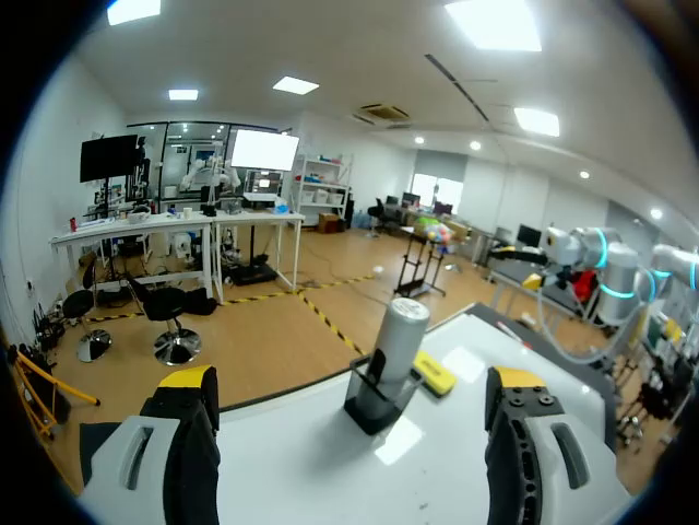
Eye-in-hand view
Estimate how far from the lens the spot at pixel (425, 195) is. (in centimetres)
534.0 cm
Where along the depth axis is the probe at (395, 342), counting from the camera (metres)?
0.231 m
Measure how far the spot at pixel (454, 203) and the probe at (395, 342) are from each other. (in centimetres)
543.3 cm
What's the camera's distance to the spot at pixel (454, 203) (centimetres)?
488.7 cm
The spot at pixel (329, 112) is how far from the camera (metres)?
3.880 m
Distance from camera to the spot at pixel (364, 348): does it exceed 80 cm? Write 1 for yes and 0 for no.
1
